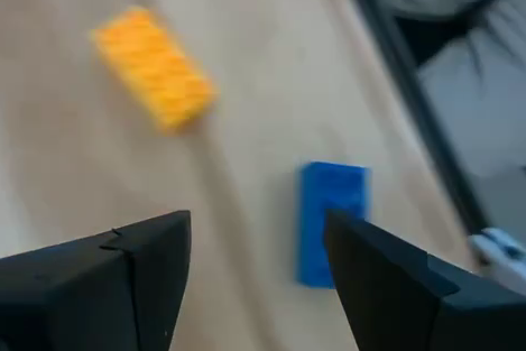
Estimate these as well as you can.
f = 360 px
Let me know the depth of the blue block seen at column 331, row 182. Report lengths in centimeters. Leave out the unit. 20.0
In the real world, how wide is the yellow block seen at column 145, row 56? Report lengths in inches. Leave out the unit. 1.4
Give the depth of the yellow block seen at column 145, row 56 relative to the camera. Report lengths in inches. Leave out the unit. 7.9
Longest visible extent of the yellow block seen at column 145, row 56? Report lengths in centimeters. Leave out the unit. 7.1
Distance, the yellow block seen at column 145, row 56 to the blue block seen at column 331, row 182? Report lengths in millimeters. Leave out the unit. 124
